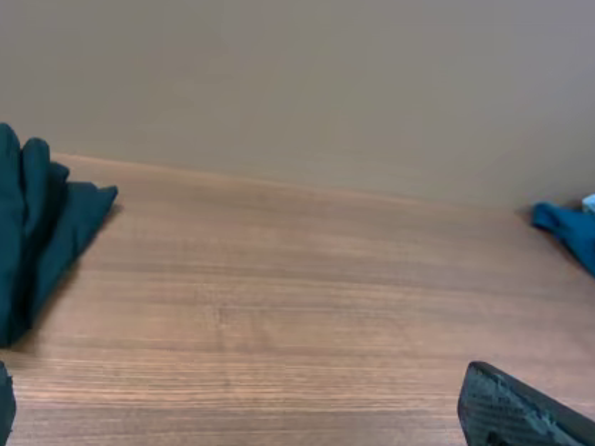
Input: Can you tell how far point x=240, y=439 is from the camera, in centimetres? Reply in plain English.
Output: The estimated depth of point x=240, y=439 from the camera is 28.2cm.
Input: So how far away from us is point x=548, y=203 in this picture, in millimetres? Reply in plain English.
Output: Relative to the camera, point x=548, y=203 sits at a depth of 774mm.
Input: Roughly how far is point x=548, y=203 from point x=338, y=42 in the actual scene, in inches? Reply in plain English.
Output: The straight-line distance between point x=548, y=203 and point x=338, y=42 is 17.2in.
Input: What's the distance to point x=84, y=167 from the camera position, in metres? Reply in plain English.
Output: The z-distance from the camera to point x=84, y=167 is 0.537m.
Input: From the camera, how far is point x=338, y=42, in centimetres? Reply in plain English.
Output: In camera coordinates, point x=338, y=42 has a depth of 57.6cm.
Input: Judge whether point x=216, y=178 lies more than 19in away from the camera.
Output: Yes.
